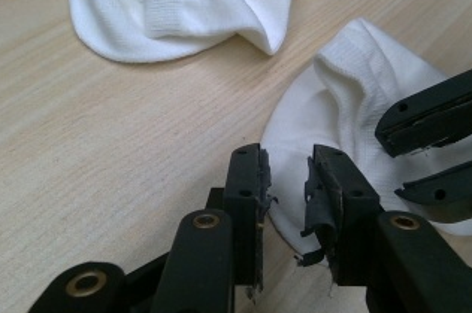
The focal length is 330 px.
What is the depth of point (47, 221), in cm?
10.2
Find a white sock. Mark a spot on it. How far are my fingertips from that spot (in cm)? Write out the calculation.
Where the fingertips would meet: at (287, 178), depth ~ 11.4 cm
White sock: at (147, 18), depth ~ 13.4 cm
Forward = object depth - fingertip depth = 13.4 - 11.4 = 2.0 cm
Right of the fingertips ~ -5.7 cm
Down from the fingertips ~ -6.5 cm
Total distance = sqrt(forward**2 + right**2 + down**2) = sqrt(2.0**2 + (-5.7)**2 + (-6.5)**2) = 8.9 cm
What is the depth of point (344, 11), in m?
0.17
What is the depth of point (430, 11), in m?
0.19
